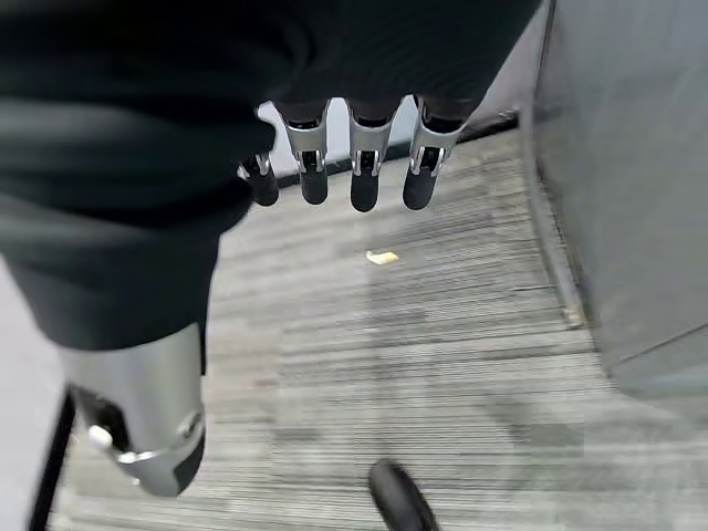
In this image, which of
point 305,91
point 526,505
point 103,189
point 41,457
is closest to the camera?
point 103,189

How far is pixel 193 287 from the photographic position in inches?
2.86

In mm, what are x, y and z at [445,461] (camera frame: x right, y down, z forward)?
(179, 300, 583)

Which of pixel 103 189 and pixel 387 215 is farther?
pixel 387 215

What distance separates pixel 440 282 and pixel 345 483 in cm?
41.4

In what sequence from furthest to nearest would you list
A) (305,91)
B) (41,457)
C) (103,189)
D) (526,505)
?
(41,457) > (526,505) > (305,91) > (103,189)

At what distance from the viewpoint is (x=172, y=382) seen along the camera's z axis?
0.07 meters

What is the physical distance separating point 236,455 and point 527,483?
53.4 centimetres

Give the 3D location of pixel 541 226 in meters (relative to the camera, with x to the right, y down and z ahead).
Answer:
(0.382, -0.103, 0.660)

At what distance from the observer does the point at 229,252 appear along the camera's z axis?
972 millimetres

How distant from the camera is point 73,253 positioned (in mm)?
56

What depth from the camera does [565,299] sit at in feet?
1.95

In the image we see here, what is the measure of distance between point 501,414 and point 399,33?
62.8cm

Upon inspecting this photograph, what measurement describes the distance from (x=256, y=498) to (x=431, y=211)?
0.68m

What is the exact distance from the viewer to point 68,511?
810 mm

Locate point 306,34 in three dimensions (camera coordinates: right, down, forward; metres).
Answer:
(-0.006, -0.044, 0.064)

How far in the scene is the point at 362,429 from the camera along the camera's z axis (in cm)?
64.8

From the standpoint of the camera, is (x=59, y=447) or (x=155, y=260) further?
(x=59, y=447)

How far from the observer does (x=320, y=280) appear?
810 millimetres

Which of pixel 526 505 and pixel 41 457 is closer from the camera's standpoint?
pixel 526 505

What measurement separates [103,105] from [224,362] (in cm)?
84.3

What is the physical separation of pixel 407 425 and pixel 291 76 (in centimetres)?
64.2

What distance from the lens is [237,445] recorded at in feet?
2.40
